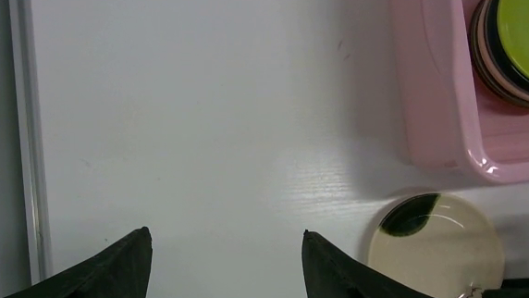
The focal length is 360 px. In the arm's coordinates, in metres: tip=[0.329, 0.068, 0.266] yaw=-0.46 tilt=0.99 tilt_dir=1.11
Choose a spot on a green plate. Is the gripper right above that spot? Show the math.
Green plate: at (517, 4)
Spot straight below the gripper: (239, 237)
Gap right in the picture ≈ 0.276 m
Gap up in the picture ≈ 0.225 m
Picture right, in the arm's axes = (cos(yaw), sin(yaw)) = (cos(-0.46), sin(-0.46)) = (0.896, -0.444)
Picture up, in the arm's axes = (-sin(yaw), cos(yaw)) = (0.444, 0.896)
Move = gap right × picture right + gap up × picture up = 0.276 × (0.896, -0.444) + 0.225 × (0.444, 0.896) = (0.347, 0.079) m
Target = tip + move = (0.329, 0.068) + (0.347, 0.079) = (0.676, 0.147) m
Length of the move = √(0.347² + 0.079²) = 0.356 m
Lined up (within 0.02 m)? 0.356 ≥ 0.02, so no
